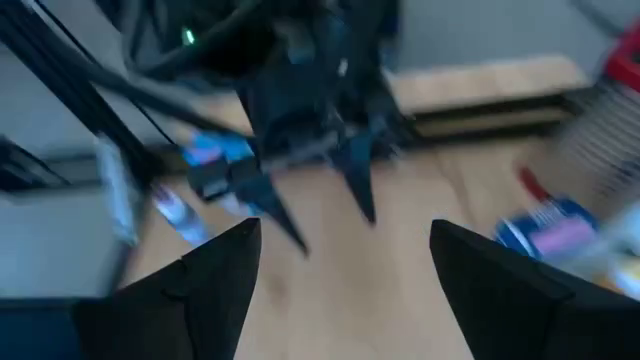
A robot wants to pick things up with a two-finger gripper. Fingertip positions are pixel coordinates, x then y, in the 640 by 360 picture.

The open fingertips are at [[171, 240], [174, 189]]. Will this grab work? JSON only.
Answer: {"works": true}

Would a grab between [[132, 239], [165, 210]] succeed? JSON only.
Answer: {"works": false, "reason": "finger_hits_object"}

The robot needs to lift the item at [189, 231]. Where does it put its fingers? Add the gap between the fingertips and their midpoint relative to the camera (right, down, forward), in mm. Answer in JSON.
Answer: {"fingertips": [[161, 226], [193, 199]], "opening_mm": 51, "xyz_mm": [-180, 44, 416]}

